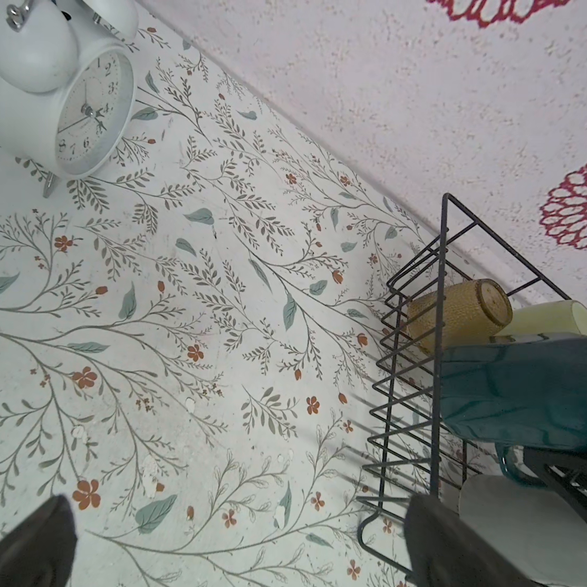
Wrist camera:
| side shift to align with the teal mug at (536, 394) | 0.20m to the right |
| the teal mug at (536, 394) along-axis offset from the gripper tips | 0.14m |
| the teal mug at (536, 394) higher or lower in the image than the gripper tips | higher |
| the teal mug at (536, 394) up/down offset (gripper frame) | 0.07m down |
